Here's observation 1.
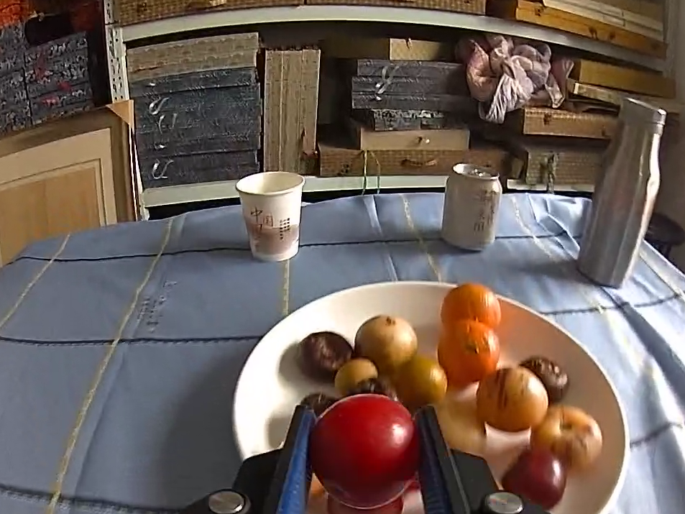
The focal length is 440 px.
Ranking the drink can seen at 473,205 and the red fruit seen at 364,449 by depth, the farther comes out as the drink can.
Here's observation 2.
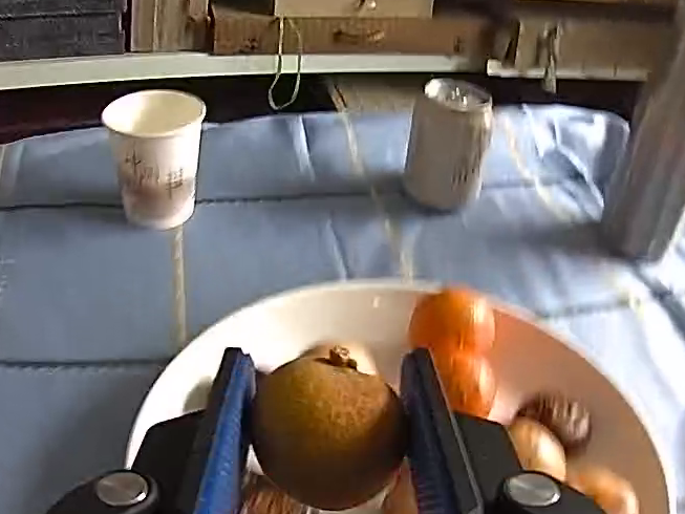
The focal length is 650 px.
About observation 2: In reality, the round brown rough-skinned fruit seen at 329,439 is 2.8 centimeters wide.
